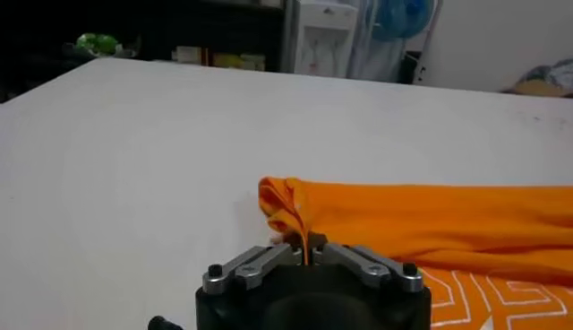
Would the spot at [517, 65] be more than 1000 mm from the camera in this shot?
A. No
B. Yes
B.
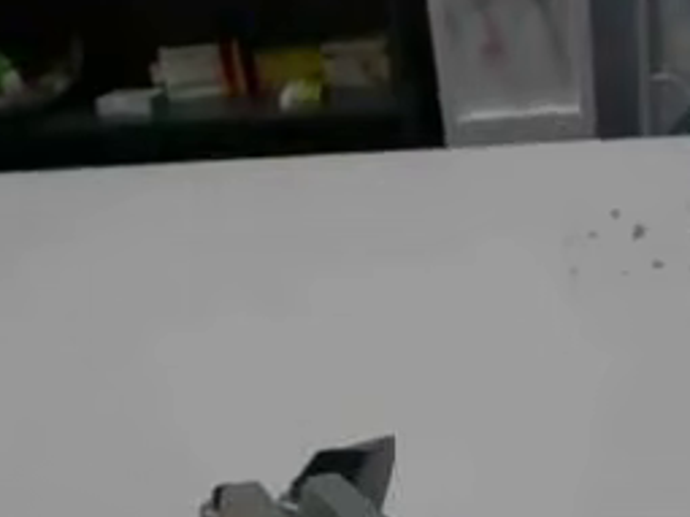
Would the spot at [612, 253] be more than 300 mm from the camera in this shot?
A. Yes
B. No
A.
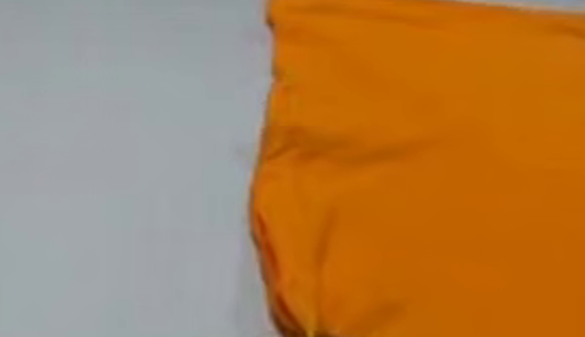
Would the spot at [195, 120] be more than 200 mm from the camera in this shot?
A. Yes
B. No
A.
